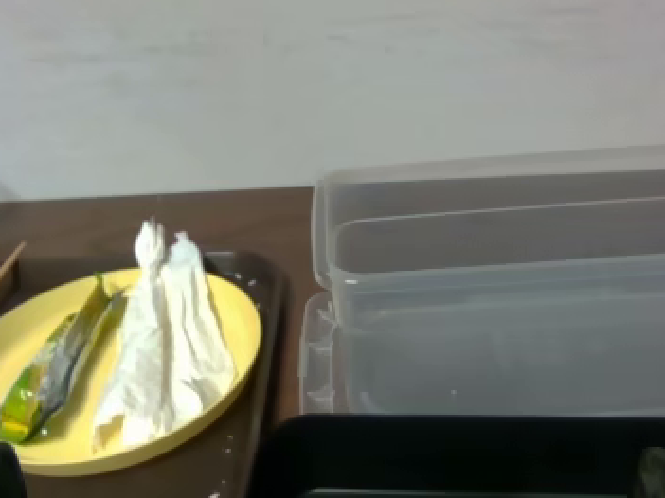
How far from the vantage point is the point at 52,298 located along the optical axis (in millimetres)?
419

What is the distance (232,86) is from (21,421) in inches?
13.86

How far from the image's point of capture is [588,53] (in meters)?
0.540

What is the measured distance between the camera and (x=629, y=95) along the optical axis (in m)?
0.554

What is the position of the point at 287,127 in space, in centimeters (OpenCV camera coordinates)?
(-4.3, -11.3, 58.2)

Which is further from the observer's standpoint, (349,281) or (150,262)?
(150,262)

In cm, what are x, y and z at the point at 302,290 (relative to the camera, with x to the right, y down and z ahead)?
(-2.2, 3.0, 44.0)

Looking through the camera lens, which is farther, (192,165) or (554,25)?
(192,165)

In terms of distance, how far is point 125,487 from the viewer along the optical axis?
0.294 metres

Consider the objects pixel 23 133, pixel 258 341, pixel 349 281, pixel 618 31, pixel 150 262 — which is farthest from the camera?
pixel 23 133

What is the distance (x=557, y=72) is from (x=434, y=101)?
10.8cm

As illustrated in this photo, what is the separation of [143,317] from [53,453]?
95 mm

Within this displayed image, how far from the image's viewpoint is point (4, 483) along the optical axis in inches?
3.49

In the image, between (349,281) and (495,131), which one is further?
(495,131)

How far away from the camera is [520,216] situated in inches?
14.97

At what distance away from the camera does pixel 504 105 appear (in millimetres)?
564

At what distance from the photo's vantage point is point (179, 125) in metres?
0.585

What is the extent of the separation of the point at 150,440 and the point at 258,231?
25.1 centimetres

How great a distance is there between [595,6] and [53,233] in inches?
20.10

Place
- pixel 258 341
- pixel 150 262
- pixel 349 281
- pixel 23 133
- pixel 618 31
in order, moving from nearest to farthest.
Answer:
pixel 349 281 < pixel 258 341 < pixel 150 262 < pixel 618 31 < pixel 23 133

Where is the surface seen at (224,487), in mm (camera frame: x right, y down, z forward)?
(-52, 115, 291)

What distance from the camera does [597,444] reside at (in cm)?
25.8

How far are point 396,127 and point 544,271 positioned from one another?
0.331 meters
